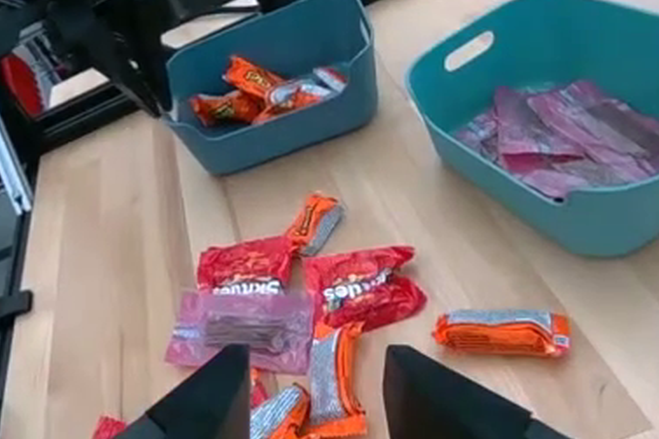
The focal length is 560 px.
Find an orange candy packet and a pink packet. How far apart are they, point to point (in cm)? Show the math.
Orange candy packet: pixel (308, 233), depth ≈ 44.4 cm
Pink packet: pixel (257, 320), depth ≈ 41.6 cm
Difference in the image plane ≈ 7.7 cm
Depth difference = 44.4 - 41.6 = 2.8 cm
Total distance = √(difference in the image plane² + depth difference²) = √(7.7² + 2.8²) = 8.2 cm
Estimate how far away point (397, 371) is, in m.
0.09
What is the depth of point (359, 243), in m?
0.44
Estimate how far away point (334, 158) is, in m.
0.52
